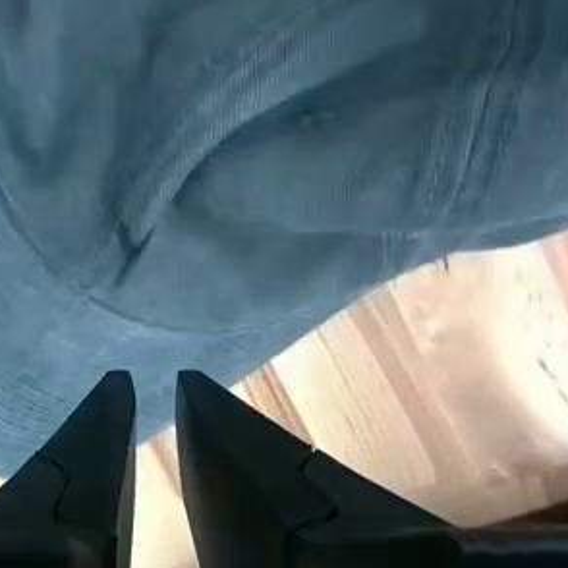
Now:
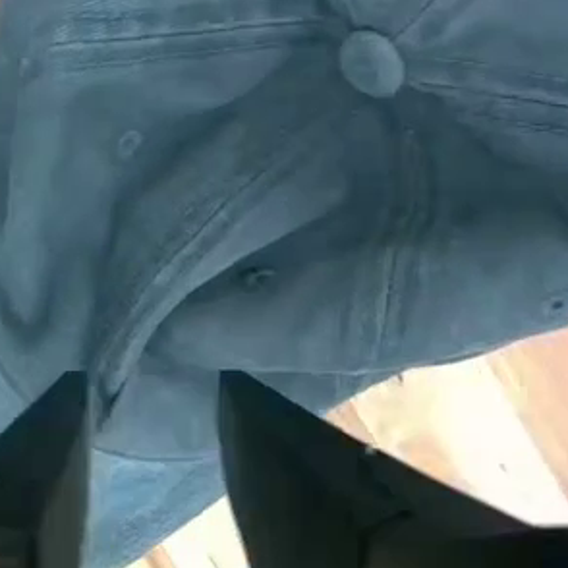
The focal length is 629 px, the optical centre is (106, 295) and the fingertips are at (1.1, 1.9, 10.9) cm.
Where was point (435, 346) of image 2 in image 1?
[522, 202]
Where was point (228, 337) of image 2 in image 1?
[274, 186]
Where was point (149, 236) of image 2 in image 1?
[193, 60]
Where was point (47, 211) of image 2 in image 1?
[72, 29]
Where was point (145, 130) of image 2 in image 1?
out of view
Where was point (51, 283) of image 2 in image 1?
[73, 111]
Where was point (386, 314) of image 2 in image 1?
[469, 162]
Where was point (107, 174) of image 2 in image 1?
out of view
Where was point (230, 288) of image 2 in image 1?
[281, 130]
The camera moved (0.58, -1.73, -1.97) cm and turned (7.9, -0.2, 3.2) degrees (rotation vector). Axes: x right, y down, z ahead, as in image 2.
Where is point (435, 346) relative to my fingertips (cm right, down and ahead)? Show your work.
Same point in image 1: (522, 202)
Lens distortion: small
Corrected for the turn = (522, 202) rotated by (-7.9, 0.2, -3.2) degrees = (516, 266)
Shift in x = 516 - 435 = 81 px
Pixels from centre = 516 - 106 = 410 px
Depth = (focal length * move right - pixels from centre * move ahead) / shift = (629 * 0.58 - 410 * (-1.97)) / 81 = (364.82 - (-807.7)) / 81 = 1172.52 / 81 = 14.5 cm
Right of the camera = (x - centre x) * depth / focal length = (435 - 106) * 14.5 / 629 = 7.6 cm
Down from the camera = (y - centre y) * depth / focal length = (346 - 295) * 14.5 / 629 = 1.2 cm
From the fingertips = (right, down, depth) - fingertips = (7.6, 1.2, 14.5) - (1.1, 1.9, 10.9) = (6.5, -0.7, 3.6) cm
Between the fingers? no
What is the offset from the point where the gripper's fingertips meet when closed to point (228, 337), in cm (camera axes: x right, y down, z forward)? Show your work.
Same point in image 1: (274, 186)
Lens distortion: small
Corrected for the turn = (274, 186) rotated by (-7.9, 0.2, -3.2) degrees = (270, 265)
Shift in y = 265 - 337 = -72 px
Pixels from centre = 265 - 295 = -30 px
Depth = (focal length * move down - pixels from centre * move ahead) / shift = (629 * (-1.73) - (-30) * (-1.97)) / (-72) = (-1088.17 - 59.1) / (-72) = -1147.27 / (-72) = 15.9 cm
Right of the camera = (x - centre x) * depth / focal length = (228 - 106) * 15.9 / 629 = 3.1 cm
Down from the camera = (y - centre y) * depth / focal length = (337 - 295) * 15.9 / 629 = 1.1 cm
From the fingertips = (right, down, depth) - fingertips = (3.1, 1.1, 15.9) - (1.1, 1.9, 10.9) = (2.0, -0.8, 5.0) cm
Between the fingers? no
